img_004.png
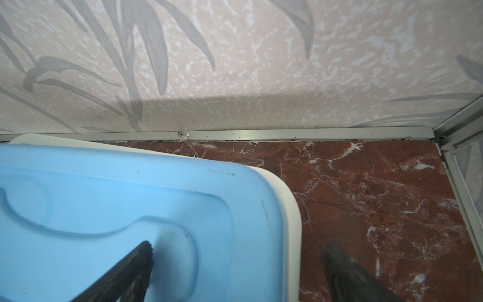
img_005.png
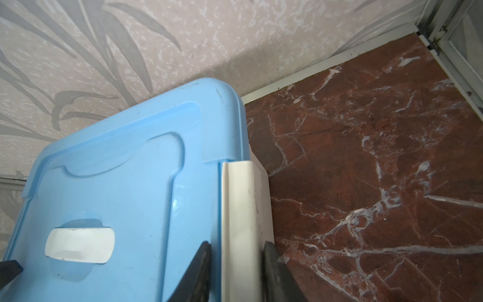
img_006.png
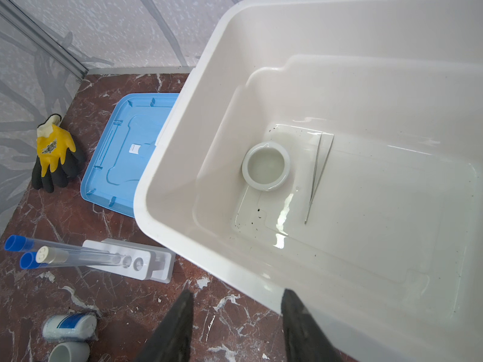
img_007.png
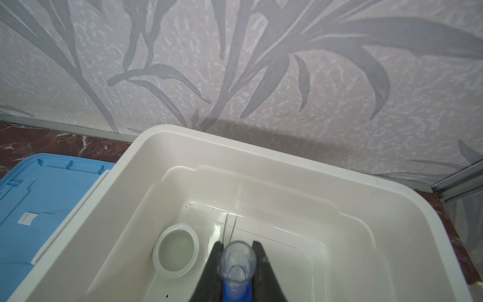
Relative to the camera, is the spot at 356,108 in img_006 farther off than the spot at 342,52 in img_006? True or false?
True.
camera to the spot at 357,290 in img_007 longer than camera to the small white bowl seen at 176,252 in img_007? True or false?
False.
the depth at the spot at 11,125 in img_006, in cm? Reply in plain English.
The image puts the spot at 11,125 in img_006 at a depth of 51.8 centimetres.
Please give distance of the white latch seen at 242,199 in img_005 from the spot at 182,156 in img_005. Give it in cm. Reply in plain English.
The distance of the white latch seen at 242,199 in img_005 from the spot at 182,156 in img_005 is about 5.8 centimetres.
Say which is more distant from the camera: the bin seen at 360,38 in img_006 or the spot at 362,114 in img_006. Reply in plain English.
Comparing how far the bin seen at 360,38 in img_006 and the spot at 362,114 in img_006 are from the camera, the farther is the spot at 362,114 in img_006.
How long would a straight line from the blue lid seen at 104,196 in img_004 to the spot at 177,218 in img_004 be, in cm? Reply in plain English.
The Euclidean distance from the blue lid seen at 104,196 in img_004 to the spot at 177,218 in img_004 measures 6.1 centimetres.
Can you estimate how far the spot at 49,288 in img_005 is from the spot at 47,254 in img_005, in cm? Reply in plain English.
distance from the spot at 47,254 in img_005 to the spot at 49,288 in img_005 is roughly 3.4 centimetres
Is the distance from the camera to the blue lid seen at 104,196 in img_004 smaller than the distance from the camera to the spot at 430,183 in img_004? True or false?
True.
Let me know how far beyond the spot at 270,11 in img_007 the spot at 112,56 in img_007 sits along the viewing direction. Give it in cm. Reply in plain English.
Depth-wise, the spot at 112,56 in img_007 exceeds the spot at 270,11 in img_007 by 8.4 centimetres.
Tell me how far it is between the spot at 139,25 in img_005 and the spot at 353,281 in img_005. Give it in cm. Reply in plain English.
The real-world distance between the spot at 139,25 in img_005 and the spot at 353,281 in img_005 is approximately 41.4 centimetres.
